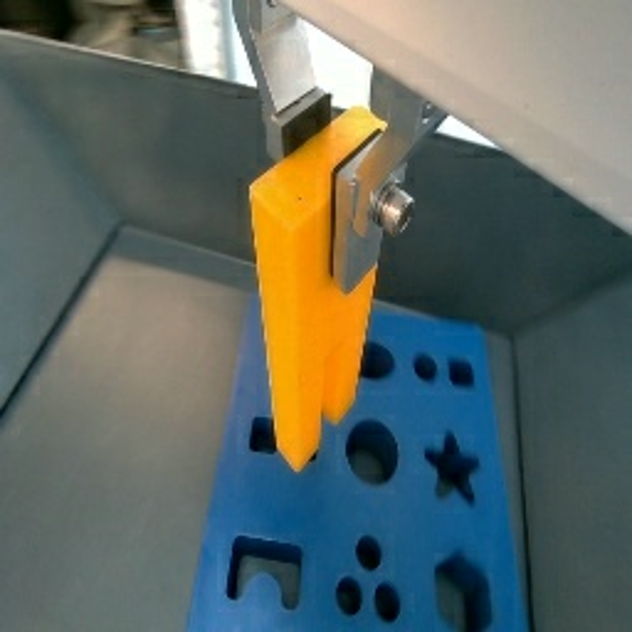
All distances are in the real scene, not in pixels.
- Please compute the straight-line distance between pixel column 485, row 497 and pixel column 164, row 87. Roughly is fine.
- 40 cm.
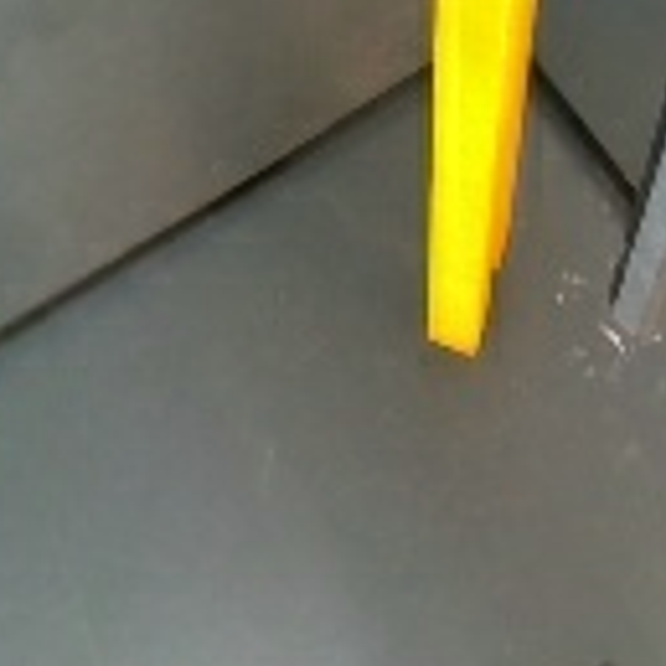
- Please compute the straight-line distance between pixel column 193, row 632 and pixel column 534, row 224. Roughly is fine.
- 18 cm.
